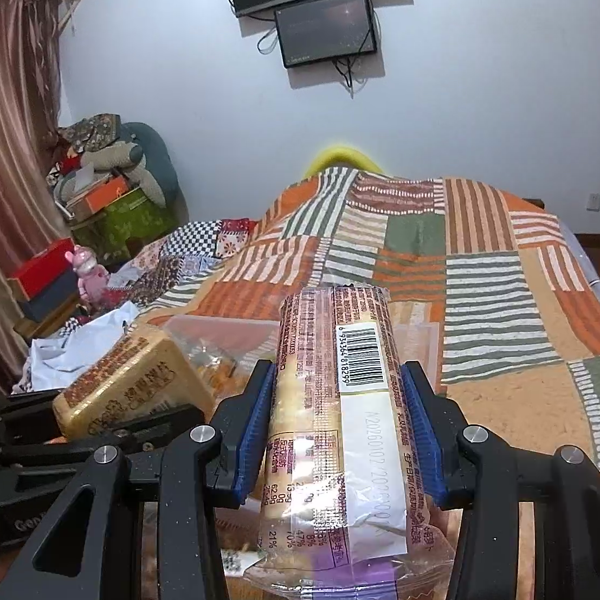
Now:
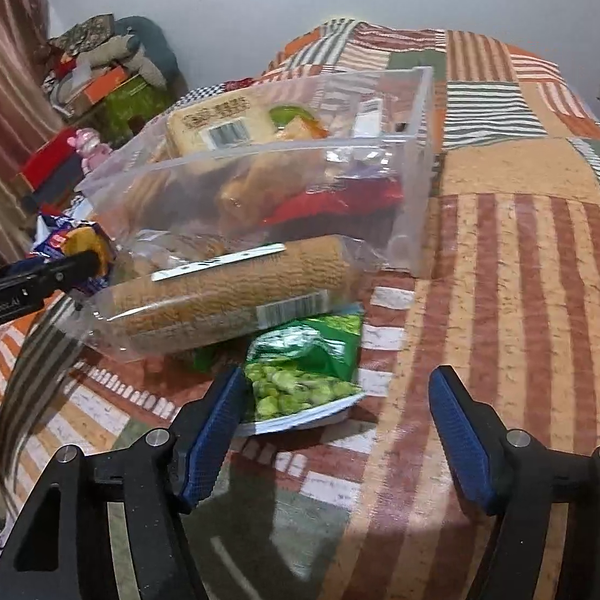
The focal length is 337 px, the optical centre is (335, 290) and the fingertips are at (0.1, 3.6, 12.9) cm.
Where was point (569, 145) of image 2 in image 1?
[569, 376]
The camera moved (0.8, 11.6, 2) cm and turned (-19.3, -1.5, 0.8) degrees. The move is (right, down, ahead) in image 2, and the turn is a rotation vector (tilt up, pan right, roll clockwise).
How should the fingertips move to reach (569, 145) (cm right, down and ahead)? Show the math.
In image 1: (569, 376)
Lens distortion: too large to triangulate
Depth ≈ 21.6 cm
Right of the camera ≈ 20.0 cm
Down from the camera ≈ -12.4 cm
From the fingertips = (right, down, depth) - fingertips = (20.0, -12.4, 21.6) - (0.1, 3.6, 12.9) = (19.9, -16.0, 8.7) cm
Between the fingers? no
